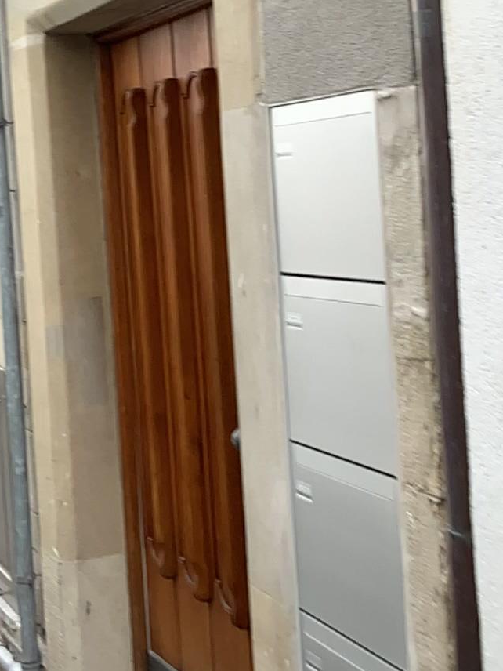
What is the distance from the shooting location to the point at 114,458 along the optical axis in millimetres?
3981

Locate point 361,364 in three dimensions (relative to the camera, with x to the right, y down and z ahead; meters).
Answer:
(0.19, 0.05, 2.13)

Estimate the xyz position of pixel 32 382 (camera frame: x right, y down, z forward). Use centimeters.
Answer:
(-67, 14, 393)

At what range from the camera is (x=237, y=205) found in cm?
247

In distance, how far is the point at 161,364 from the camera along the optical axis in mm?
3625

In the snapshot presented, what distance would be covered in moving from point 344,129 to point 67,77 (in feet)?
6.15

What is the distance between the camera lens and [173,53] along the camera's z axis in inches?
130

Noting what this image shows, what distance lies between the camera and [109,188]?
12.3ft

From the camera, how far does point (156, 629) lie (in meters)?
3.95

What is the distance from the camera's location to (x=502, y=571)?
1766 mm

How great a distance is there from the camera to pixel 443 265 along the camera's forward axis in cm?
185

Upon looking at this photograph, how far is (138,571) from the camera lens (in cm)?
402

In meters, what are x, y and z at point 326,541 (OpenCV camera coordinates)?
(0.14, 0.37, 2.31)
